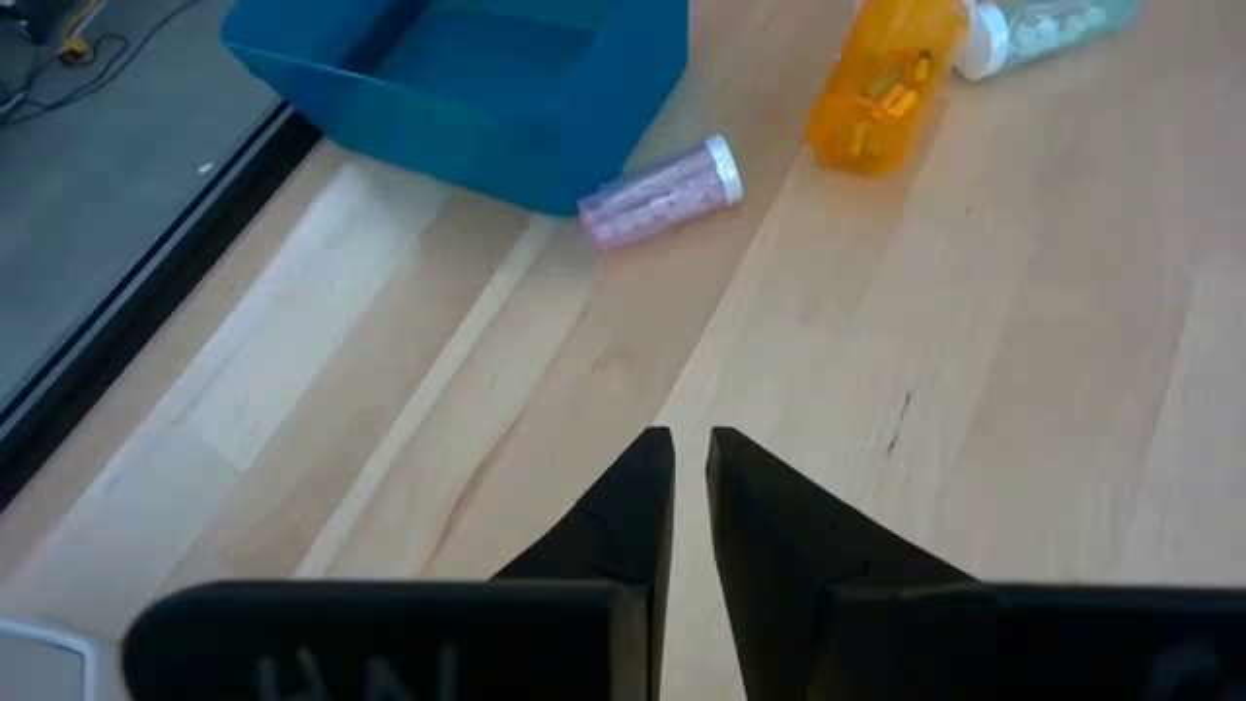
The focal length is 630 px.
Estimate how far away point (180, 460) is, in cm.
25.6
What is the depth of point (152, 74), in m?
1.896
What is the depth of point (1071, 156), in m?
0.235
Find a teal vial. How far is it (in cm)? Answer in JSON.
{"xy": [1032, 30], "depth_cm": 24.5}
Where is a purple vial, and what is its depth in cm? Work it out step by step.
Position in the image: (660, 189)
Opposite edges: (588, 232), (734, 164)
Span in the image = sqrt((734 - 588)^2 + (232 - 164)^2) = 161 px
Real span ≈ 6.2 cm
Depth = focal length * real span / span in the image = 630 * 6.2 / 161 = 24.3 cm
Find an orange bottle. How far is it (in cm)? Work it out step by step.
Position in the image: (888, 88)
Opposite edges: (839, 59), (929, 101)
Span in the image = sqrt((929 - 839)^2 + (101 - 59)^2) = 99 px
Real span ≈ 3.7 cm
Depth = focal length * real span / span in the image = 630 * 3.7 / 99 = 23.5 cm
